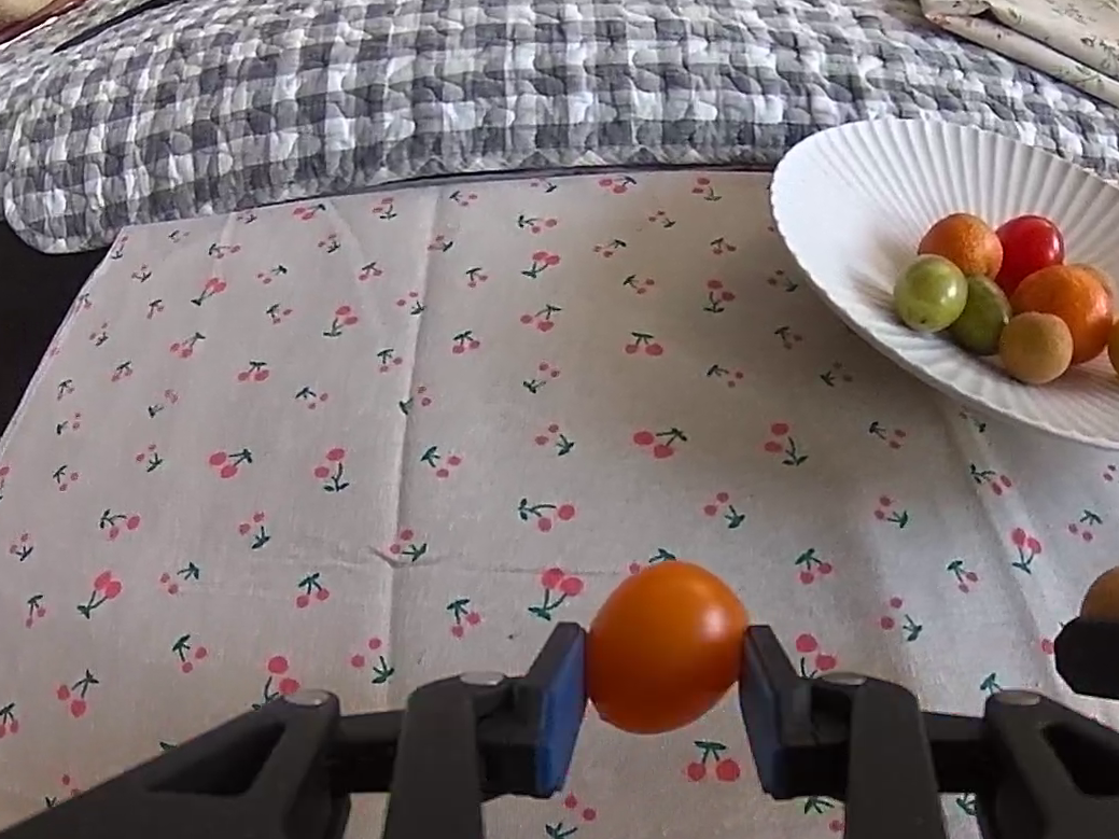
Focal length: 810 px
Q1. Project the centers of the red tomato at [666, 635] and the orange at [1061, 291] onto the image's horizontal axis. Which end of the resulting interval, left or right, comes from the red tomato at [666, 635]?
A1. left

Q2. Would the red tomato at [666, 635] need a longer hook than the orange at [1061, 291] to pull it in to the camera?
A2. no

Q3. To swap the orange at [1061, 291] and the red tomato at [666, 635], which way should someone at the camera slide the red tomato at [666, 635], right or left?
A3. right

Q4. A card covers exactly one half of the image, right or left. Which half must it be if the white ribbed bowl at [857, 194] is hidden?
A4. right

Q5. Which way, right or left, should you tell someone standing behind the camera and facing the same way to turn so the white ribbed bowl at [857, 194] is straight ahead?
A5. right

